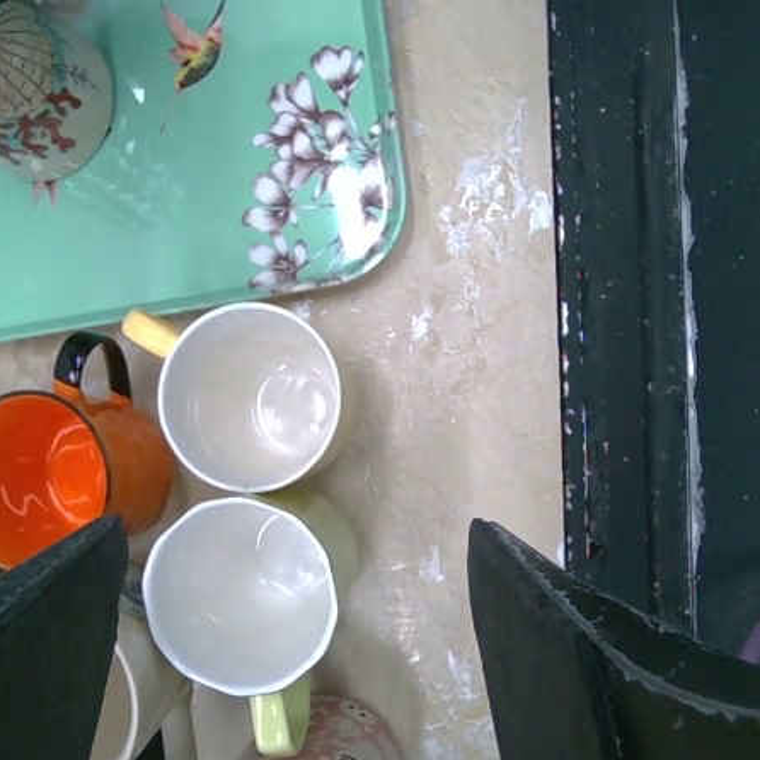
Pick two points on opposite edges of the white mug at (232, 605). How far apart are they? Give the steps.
True span ≈ 8.3 cm
Edges: (144, 577), (332, 638)
Apparent span = √((332 - 144)² + (638 - 577)²) = 198 px
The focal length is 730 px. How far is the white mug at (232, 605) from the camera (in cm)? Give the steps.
Depth = focal length · true span / apparent span = 730 · 8.3 / 198 = 30.6 cm
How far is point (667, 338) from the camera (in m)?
0.373
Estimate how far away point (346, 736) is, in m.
0.355
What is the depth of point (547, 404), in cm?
38.7
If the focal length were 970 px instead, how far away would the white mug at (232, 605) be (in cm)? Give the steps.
Depth = focal length · true span / apparent span = 970 · 8.3 / 198 = 40.7 cm
